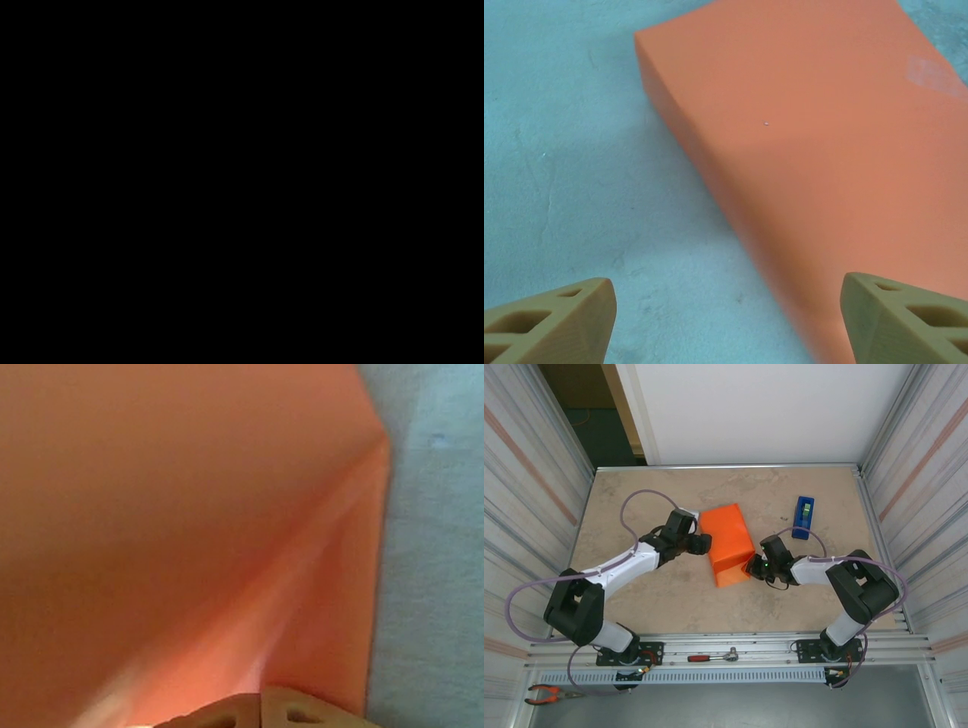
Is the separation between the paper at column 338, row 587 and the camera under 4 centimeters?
No.
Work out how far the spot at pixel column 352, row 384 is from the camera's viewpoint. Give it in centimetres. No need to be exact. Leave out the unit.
7
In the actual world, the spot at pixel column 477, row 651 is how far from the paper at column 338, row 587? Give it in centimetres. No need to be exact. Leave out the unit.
2
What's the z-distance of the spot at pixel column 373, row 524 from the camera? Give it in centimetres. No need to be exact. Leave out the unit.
8
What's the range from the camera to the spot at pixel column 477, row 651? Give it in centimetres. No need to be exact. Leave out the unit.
7
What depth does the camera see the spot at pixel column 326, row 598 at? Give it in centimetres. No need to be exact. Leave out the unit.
8
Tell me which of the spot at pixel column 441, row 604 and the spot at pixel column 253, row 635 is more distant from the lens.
spot at pixel column 253, row 635
